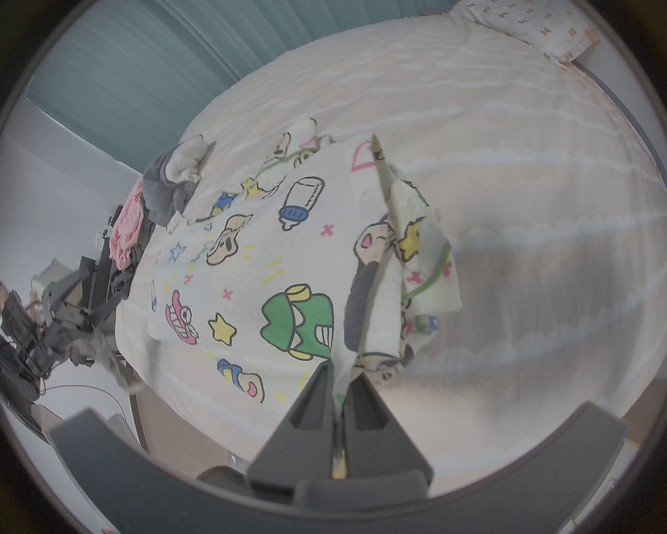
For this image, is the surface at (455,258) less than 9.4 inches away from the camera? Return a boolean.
True
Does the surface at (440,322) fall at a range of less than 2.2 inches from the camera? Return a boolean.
False
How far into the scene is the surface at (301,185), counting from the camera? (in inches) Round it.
4 inches
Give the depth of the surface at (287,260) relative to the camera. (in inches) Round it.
4 inches
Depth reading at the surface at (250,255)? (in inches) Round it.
4 inches
